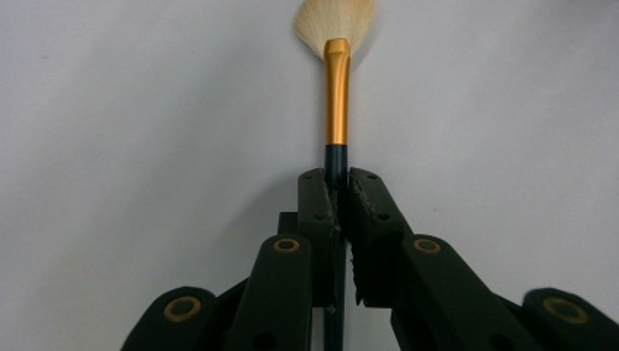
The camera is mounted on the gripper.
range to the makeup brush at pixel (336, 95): 9.4 centimeters
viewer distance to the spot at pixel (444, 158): 11.1 centimeters
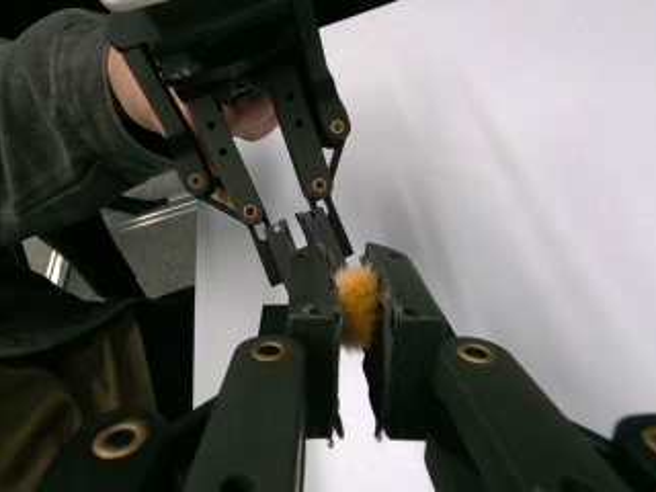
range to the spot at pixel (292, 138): 16.0 centimeters
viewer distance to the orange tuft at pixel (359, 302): 9.1 centimeters
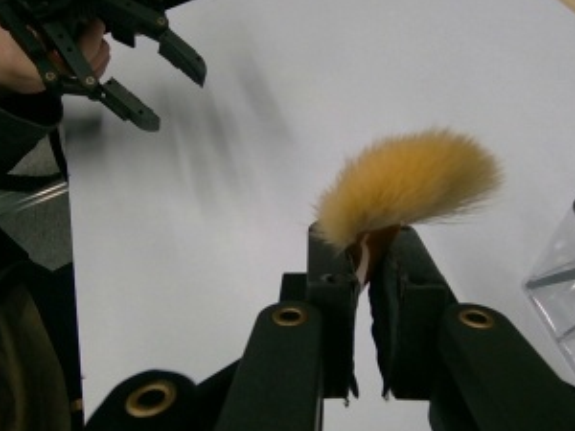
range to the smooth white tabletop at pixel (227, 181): 36.7 centimeters
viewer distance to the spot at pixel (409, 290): 7.4 centimeters
